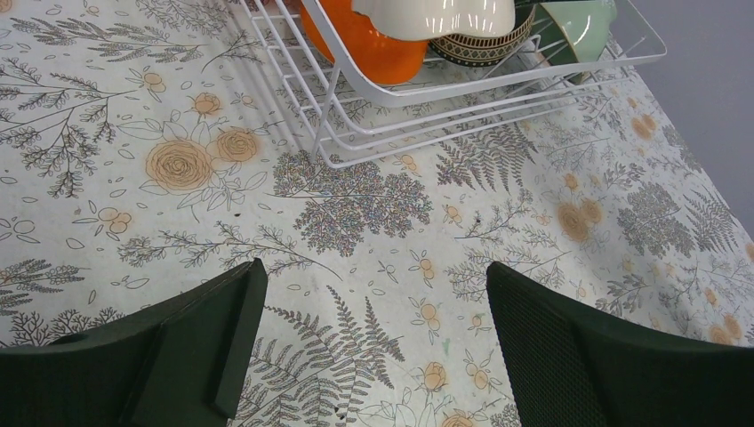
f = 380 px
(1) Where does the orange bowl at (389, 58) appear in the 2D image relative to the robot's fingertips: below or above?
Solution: In the 2D image, the orange bowl at (389, 58) is above the robot's fingertips.
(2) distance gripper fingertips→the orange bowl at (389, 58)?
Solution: 21.9 centimeters, roughly.
